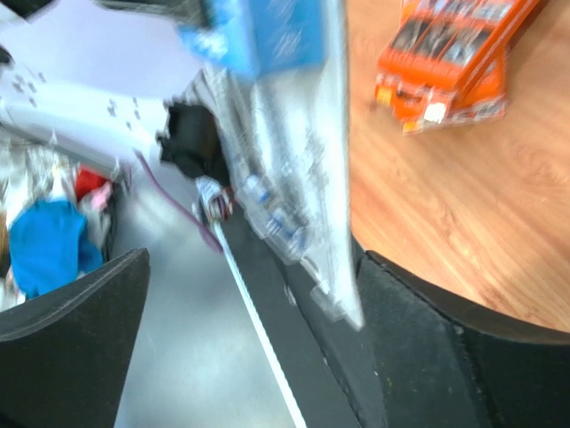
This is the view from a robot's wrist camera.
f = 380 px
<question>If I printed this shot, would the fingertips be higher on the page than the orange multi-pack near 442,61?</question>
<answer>No.</answer>
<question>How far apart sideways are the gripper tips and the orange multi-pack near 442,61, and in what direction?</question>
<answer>Roughly 18.1 cm right for the orange multi-pack near 442,61.</answer>
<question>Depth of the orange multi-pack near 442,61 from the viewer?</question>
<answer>About 36.0 cm from the camera.</answer>
